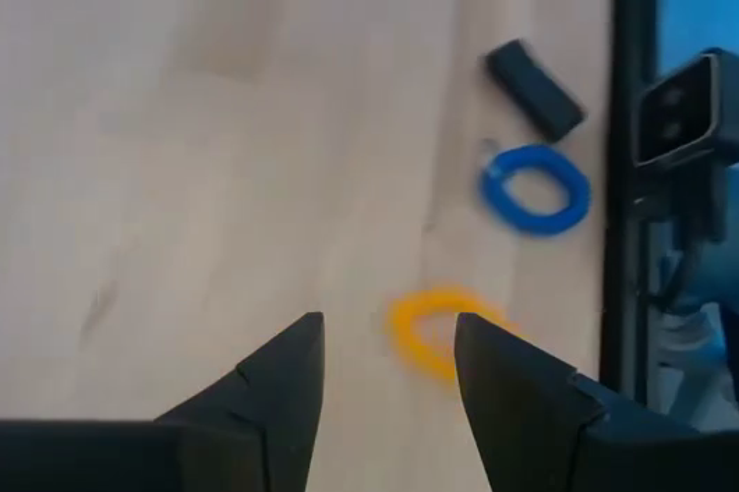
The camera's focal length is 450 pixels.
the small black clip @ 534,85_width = 21 millimetres
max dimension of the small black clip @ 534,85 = 58 millimetres
